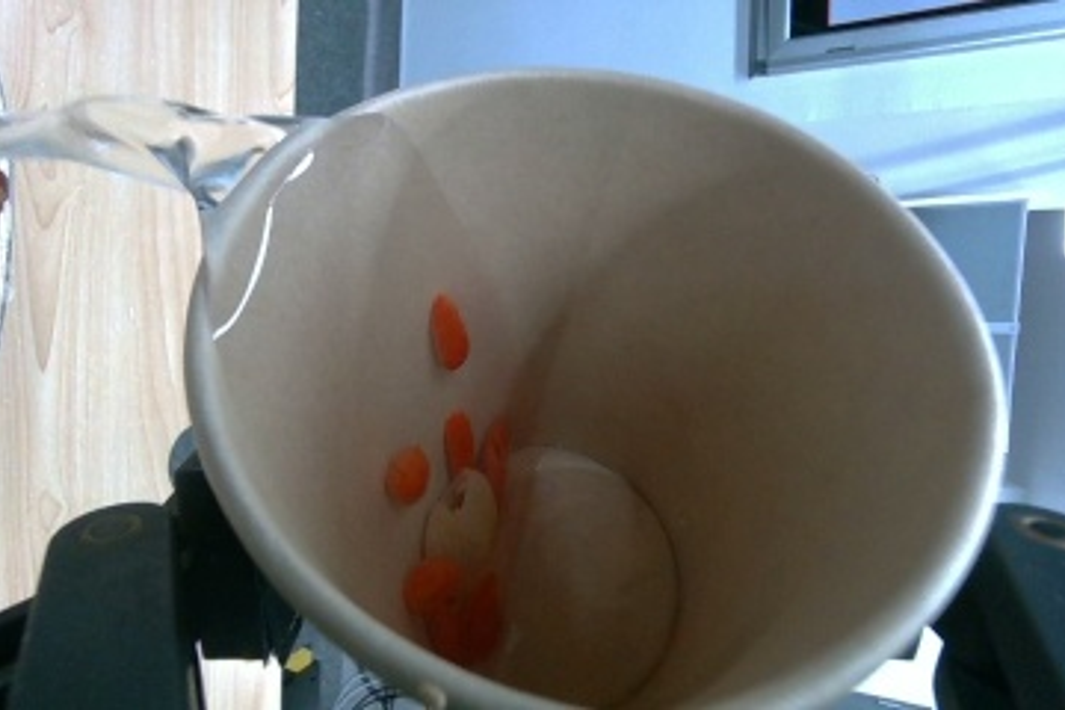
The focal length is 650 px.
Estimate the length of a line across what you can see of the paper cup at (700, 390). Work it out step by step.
True span ≈ 8.2 cm
Edge pixels: (187, 390), (998, 390)
Apparent span = 998 - 187 = 811 px
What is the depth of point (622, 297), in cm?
12.8
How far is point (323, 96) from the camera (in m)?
1.479
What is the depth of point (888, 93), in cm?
127.8
